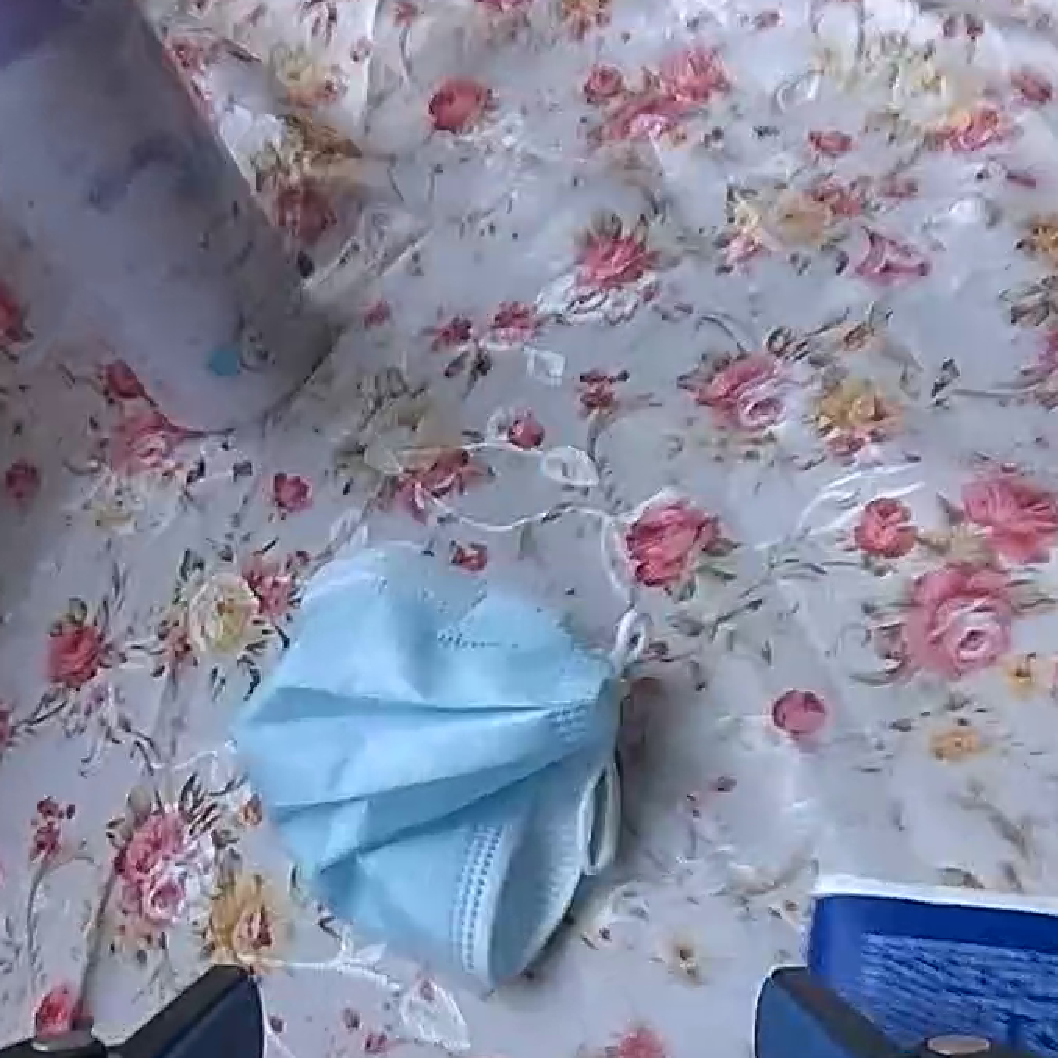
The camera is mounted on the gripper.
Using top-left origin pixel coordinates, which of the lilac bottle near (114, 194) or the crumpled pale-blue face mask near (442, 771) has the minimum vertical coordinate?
the lilac bottle
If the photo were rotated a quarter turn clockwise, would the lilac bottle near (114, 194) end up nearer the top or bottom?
top
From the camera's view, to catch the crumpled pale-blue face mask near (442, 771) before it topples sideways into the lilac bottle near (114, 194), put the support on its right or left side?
left
